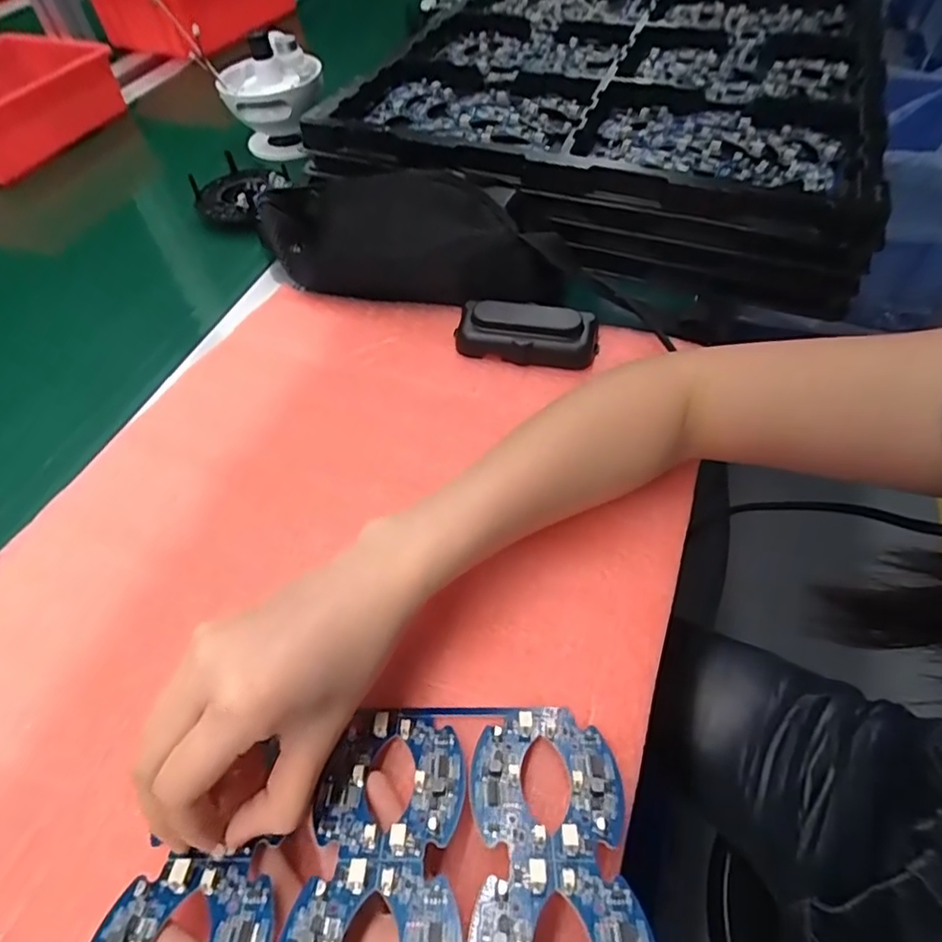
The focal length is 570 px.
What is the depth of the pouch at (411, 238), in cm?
48.3
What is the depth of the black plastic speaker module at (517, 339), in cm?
44.1
